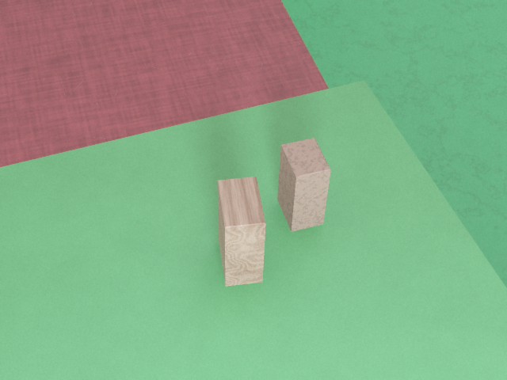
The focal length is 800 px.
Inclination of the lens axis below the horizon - 49 deg
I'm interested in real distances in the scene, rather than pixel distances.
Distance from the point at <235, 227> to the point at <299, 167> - 0.090 m
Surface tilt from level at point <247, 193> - 0 deg
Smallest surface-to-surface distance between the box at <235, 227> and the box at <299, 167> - 0.035 m
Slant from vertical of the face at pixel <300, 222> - 0 deg
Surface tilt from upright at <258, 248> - 0 deg
